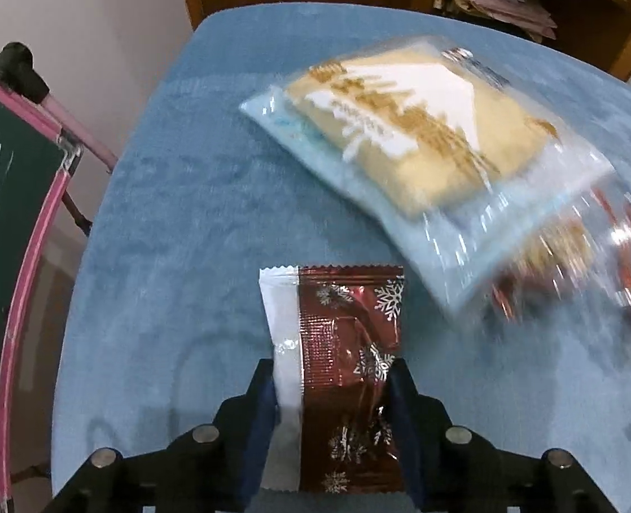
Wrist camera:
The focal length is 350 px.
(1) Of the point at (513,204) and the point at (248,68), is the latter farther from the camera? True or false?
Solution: True
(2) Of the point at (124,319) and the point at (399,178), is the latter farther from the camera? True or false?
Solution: False
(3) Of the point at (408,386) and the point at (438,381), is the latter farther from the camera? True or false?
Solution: True
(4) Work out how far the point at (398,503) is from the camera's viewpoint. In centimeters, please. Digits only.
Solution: 10.1
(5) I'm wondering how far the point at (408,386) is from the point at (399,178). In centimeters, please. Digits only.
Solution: 6.6
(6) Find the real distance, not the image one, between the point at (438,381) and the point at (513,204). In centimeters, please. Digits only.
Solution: 7.1
